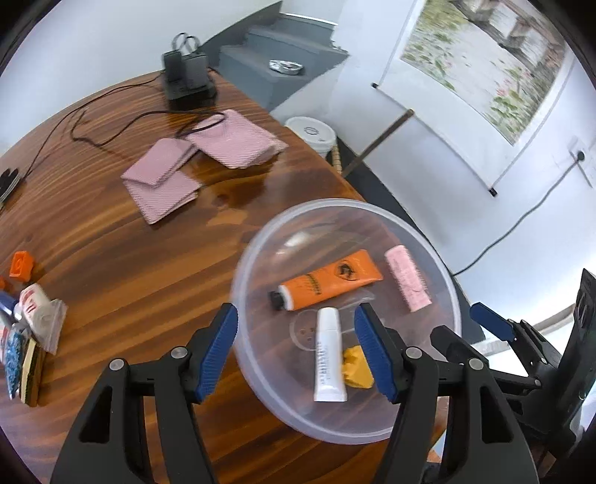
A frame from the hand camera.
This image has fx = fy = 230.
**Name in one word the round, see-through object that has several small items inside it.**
Bowl

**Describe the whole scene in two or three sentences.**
A wooden table with a curved edge holds a clear round bowl containing an orange tube, a white tube, a yellow block and a pink item. Folded pink cloths, a black device with cables and some small packets are also on the table, and black gripper fingers with blue pads reach in from the bottom. Behind the table are white walls, grey-blue steps and a hanging picture of a path with plants.

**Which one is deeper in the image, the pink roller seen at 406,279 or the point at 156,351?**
Probably the pink roller seen at 406,279.

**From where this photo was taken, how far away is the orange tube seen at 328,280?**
I'd estimate 191 millimetres.

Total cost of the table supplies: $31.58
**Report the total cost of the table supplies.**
The total cost of the table supplies is $31.58.

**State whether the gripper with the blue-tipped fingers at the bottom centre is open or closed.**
It is open.

